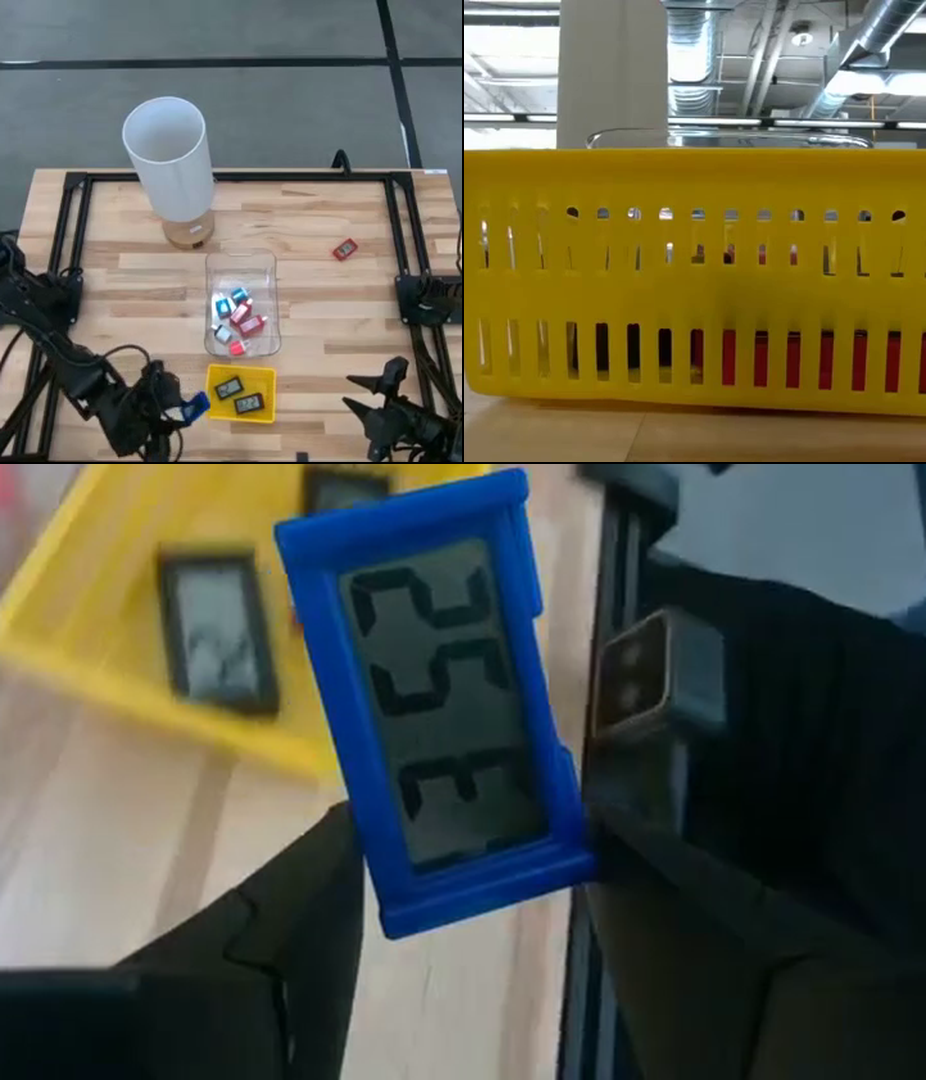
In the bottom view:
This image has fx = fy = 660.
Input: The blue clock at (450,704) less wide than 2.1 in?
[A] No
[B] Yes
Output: [B] Yes
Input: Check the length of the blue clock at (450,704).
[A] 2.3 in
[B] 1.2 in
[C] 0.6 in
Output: [A] 2.3 in
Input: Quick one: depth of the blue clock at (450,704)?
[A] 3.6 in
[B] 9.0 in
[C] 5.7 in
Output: [A] 3.6 in
